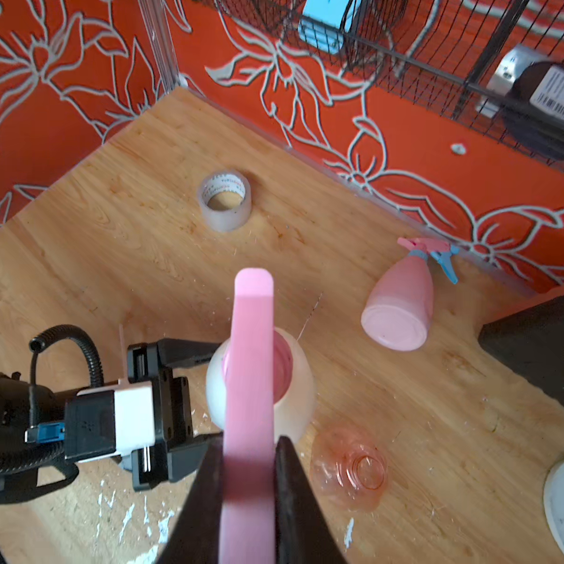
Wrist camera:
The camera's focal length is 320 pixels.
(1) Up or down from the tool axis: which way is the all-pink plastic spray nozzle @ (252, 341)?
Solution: Up.
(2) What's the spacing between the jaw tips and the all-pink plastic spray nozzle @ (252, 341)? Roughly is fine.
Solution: Roughly 3 centimeters.
